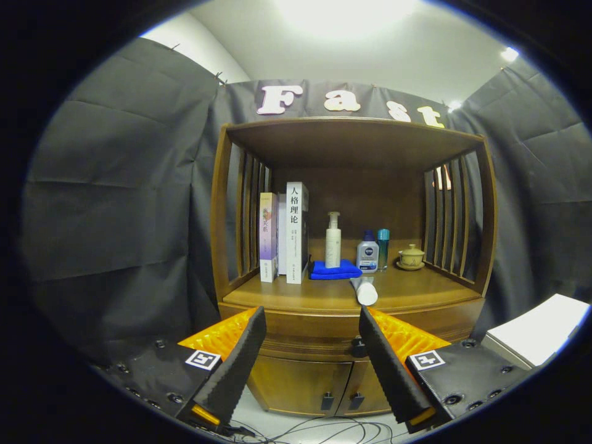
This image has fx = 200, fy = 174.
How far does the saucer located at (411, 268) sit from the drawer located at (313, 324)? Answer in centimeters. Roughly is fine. Around 38 centimeters.
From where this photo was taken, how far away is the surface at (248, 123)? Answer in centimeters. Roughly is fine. It's 36 centimeters away.
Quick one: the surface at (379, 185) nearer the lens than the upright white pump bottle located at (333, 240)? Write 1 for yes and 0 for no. 0
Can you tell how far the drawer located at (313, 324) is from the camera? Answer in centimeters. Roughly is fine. 31 centimeters, roughly.
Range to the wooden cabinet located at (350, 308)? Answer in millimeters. Its depth is about 318 millimeters.
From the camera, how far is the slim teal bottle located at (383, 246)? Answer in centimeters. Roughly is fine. 55 centimeters, roughly.
